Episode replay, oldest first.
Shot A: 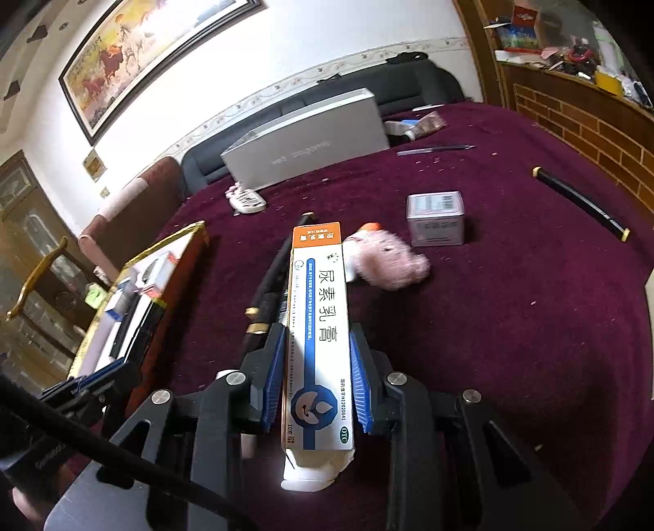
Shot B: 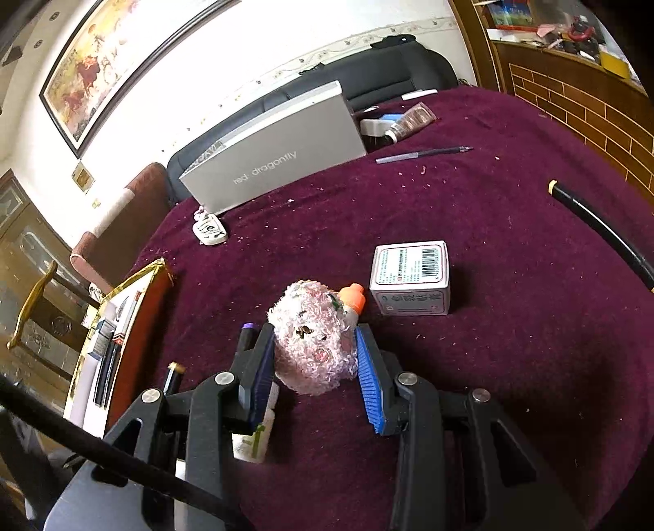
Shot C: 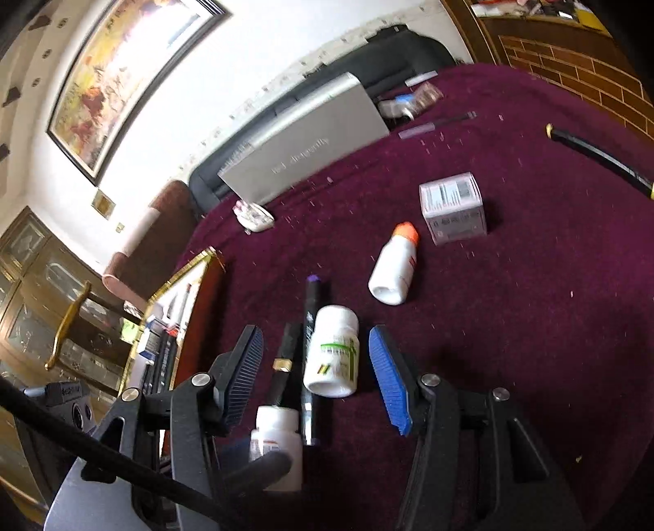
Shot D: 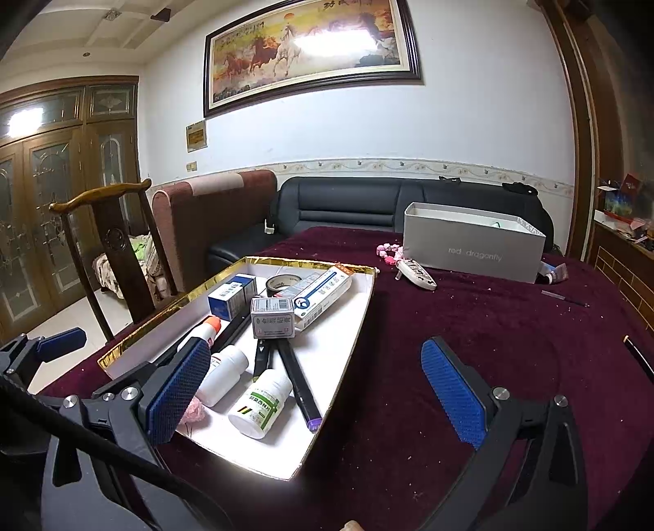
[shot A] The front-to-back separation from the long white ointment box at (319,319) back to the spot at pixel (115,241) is 95.0 cm.
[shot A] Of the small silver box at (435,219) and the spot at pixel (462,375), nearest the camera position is the spot at pixel (462,375).
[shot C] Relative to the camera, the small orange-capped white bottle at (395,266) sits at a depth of 17.1 cm.
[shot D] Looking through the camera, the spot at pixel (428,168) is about 141.5 cm away.
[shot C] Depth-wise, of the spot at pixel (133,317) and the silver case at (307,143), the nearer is the silver case at (307,143).
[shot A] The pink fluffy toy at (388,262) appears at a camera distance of 18.0 cm.
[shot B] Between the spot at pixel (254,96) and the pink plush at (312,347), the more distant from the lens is the spot at pixel (254,96).
